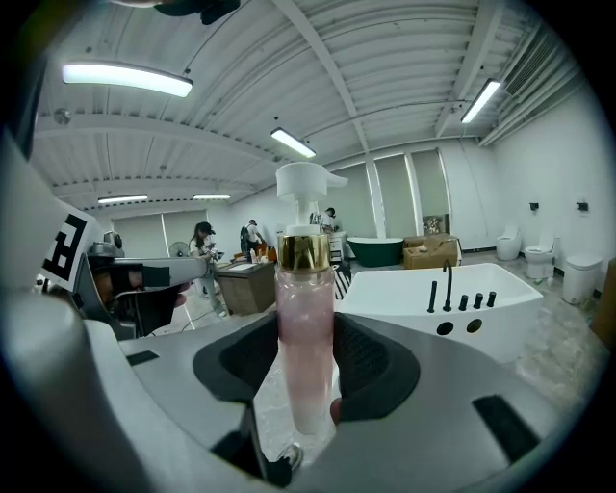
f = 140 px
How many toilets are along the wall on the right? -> Three toilets.
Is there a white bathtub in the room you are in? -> Yes, there is a white bathtub with black fixtures on the right.
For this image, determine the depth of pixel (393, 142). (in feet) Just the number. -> 8.3
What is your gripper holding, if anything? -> It is holding a pink pump bottle with a white pump top and a gold collar.
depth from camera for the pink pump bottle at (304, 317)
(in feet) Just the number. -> 0.3
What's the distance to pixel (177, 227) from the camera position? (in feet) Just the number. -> 13.3
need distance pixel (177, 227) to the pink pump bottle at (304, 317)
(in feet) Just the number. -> 19.9
